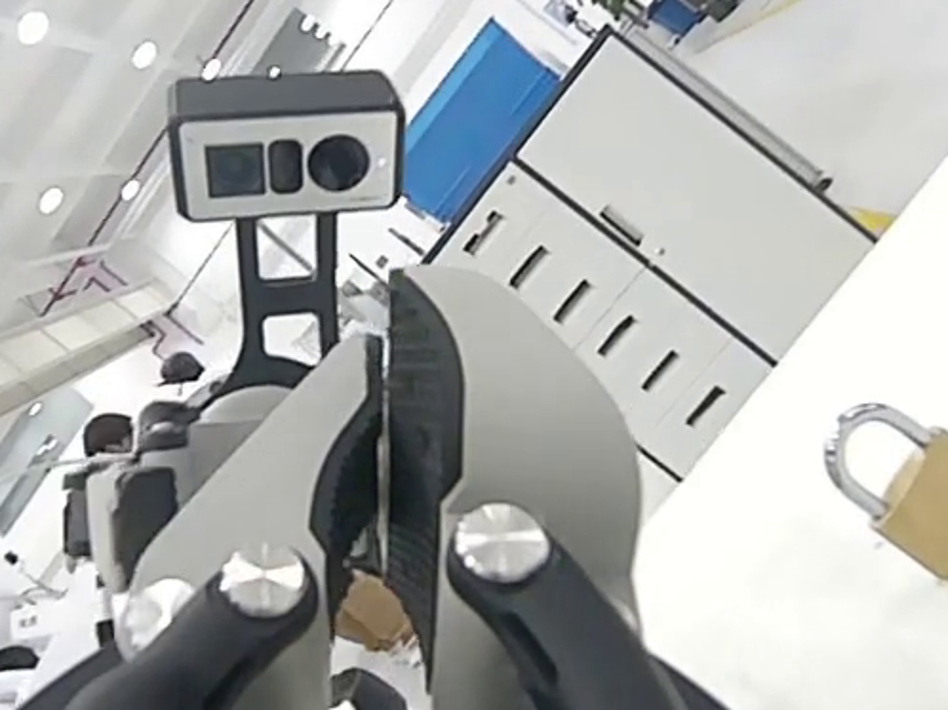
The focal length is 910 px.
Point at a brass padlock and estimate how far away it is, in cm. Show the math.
Location: (941, 501)
Edge pixels: (874, 525), (944, 432)
Span in the image = sqrt((944 - 874)^2 + (525 - 432)^2) = 116 px
Physical span ≈ 4.1 cm
Distance = focal length * physical span / span in the image = 910 * 4.1 / 116 = 32.2 cm
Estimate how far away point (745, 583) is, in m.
0.435
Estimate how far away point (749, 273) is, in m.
2.153
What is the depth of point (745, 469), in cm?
51.0
